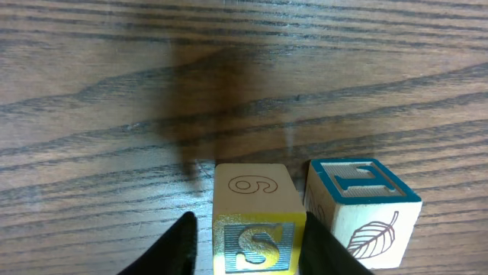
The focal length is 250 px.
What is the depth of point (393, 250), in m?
0.085
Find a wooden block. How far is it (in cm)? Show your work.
Pixel: (260, 214)
Endpoints: (213, 219), (305, 219)
Size in the image = 305 - 213 = 92 px
True size ≈ 2.8 cm
Distance = focal length · true size / size in the image = 250 · 2.8 / 92 = 7.6 cm
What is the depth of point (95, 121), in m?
0.090
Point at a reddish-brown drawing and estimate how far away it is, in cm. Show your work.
Pixel: (245, 184)
Endpoints: (229, 184), (277, 184)
Size in the image = 277 - 229 = 48 px
True size ≈ 1.7 cm
Distance = focal length · true size / size in the image = 250 · 1.7 / 48 = 8.9 cm
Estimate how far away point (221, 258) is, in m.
0.078
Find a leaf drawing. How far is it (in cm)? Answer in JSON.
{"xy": [371, 240], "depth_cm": 8.3}
